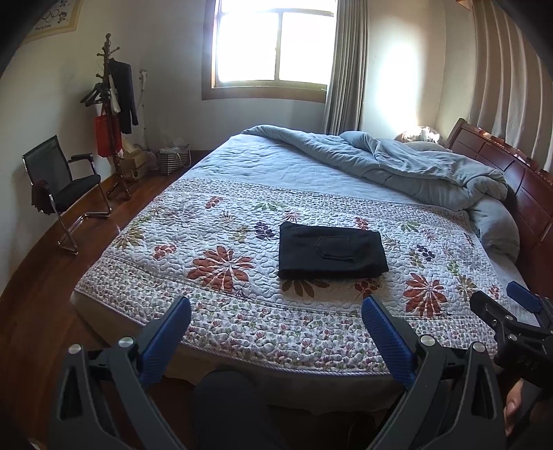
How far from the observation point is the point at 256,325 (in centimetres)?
44.8

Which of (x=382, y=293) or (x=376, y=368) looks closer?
(x=376, y=368)

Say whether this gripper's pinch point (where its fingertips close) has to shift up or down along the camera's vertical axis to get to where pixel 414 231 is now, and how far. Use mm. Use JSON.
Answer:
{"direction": "up", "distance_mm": 50}

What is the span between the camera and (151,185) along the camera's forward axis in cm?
202.9

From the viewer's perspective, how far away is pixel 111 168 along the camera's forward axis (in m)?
1.812

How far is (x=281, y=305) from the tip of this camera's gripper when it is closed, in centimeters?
39.6

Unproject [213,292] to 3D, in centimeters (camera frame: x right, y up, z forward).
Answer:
(-15.9, -14.6, 51.1)

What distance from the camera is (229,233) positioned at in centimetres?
69.5

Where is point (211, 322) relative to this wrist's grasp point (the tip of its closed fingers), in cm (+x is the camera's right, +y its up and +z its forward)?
(-14.6, -16.4, 31.0)

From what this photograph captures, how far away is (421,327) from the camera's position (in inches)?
17.32

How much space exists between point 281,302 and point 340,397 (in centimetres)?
31.2

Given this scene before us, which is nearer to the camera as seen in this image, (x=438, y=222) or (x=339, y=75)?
(x=438, y=222)

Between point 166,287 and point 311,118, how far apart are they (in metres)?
2.167

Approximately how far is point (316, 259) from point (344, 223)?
288mm

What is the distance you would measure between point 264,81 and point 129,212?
6.412 feet

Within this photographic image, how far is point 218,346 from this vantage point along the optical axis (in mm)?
400

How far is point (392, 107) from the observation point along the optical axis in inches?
67.37

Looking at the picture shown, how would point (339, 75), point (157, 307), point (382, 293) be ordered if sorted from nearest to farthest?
point (157, 307) → point (382, 293) → point (339, 75)

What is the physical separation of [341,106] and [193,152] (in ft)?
5.953

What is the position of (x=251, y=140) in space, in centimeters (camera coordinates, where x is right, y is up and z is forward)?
(-19.3, 75.6, 157.1)

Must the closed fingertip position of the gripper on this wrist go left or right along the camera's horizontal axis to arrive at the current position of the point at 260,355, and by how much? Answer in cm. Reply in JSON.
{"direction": "left", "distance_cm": 3.2}

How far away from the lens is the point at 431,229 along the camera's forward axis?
0.771m

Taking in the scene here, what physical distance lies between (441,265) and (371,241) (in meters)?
0.330

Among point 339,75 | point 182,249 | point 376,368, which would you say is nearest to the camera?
point 376,368

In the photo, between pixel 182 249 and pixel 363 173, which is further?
pixel 363 173

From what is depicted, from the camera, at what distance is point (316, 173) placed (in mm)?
1201

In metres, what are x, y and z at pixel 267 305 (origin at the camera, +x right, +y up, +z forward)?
(-0.021, -0.172, 0.500)
